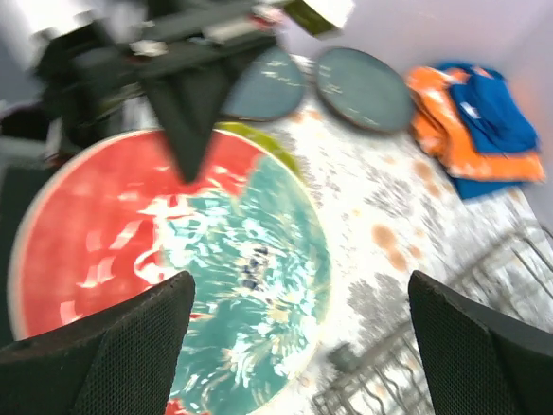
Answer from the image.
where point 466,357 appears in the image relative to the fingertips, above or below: Below
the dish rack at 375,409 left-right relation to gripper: Right
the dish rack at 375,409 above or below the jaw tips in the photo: Below
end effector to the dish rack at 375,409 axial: 3.2 centimeters
